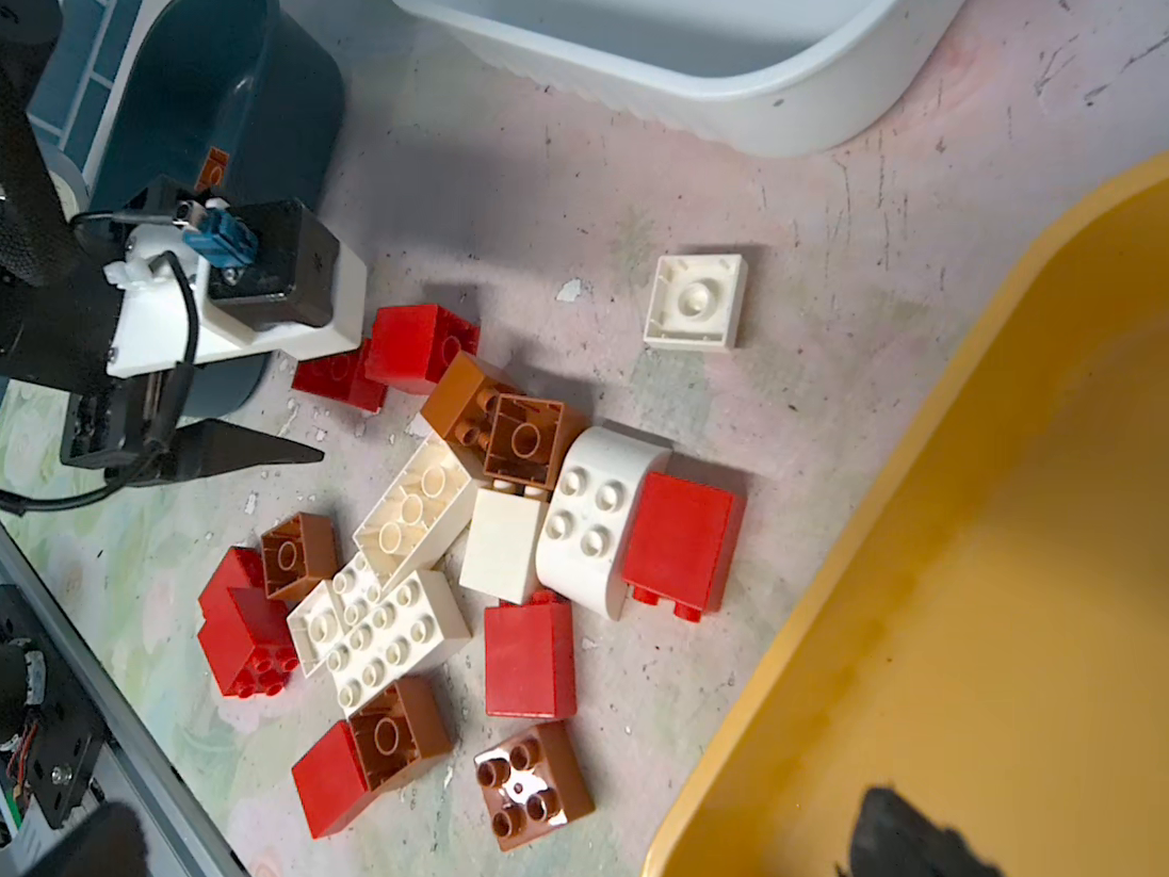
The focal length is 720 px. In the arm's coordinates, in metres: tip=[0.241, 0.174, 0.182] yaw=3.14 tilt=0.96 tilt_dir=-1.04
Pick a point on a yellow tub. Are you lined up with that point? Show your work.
Yellow tub: pixel (1138, 629)
Going straight down, the gripper lands at: (737, 755)
Error right in the picture ≈ 0.087 m
Error up in the picture ≈ 0.027 m
Picture right, in the arm's axes = (cos(yaw), sin(yaw)) = (cos(3.14), sin(3.14)) = (-1.000, 0.002)
Picture up, in the arm's axes = (-sin(yaw), cos(yaw)) = (-0.002, -1.000)
Move = error right × picture right + error up × picture up = 0.087 × (-1.000, 0.002) + 0.027 × (-0.002, -1.000) = (-0.087, -0.027) m
Target = tip + move = (0.241, 0.174) + (-0.087, -0.027) = (0.154, 0.147) m
Distance to move = √((-0.087)² + (-0.027)²) = 0.091 m
Lined up (within 0.02 m)? 0.091 ≥ 0.02, so no
